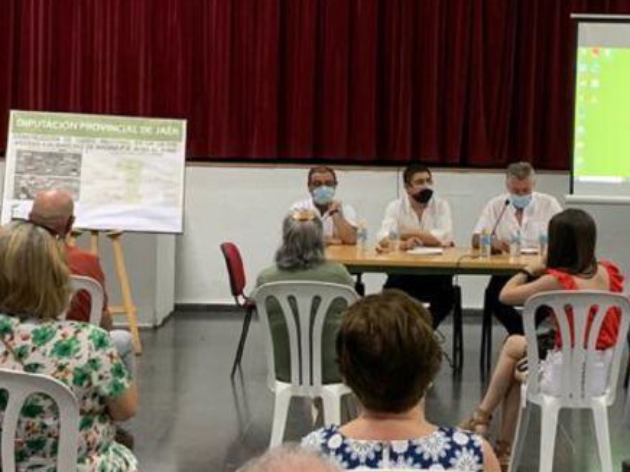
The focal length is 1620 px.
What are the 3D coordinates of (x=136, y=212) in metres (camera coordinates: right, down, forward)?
(-1.00, -0.13, 9.17)

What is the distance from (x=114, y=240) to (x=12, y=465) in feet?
17.9

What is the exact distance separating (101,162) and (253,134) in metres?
2.07

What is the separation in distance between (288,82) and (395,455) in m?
8.02

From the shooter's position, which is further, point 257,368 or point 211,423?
point 257,368

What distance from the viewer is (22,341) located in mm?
3947

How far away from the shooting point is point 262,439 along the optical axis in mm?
6869

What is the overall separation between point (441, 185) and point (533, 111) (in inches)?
34.6

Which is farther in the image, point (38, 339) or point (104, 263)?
point (104, 263)

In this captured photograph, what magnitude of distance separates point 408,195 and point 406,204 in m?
0.07

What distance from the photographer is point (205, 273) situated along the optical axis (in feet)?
35.8

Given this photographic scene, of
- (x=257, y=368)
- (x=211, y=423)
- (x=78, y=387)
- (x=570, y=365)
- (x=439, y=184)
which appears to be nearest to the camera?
(x=78, y=387)

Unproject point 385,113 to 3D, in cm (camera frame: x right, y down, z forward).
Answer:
(48, -85, 1117)

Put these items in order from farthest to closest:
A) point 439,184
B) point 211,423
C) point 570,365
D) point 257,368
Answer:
point 439,184
point 257,368
point 211,423
point 570,365

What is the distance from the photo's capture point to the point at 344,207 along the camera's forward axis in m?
9.09

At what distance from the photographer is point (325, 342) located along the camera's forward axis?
20.3 feet

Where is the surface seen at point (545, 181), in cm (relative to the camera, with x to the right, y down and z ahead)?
(154, -37, 1083)

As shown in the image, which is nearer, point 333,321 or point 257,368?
point 333,321

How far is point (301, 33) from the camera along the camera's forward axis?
11.1m

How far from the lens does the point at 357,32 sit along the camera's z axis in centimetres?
1108

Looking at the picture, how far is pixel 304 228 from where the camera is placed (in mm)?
6481

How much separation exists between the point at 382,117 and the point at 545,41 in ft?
4.06

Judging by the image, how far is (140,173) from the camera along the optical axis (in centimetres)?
920
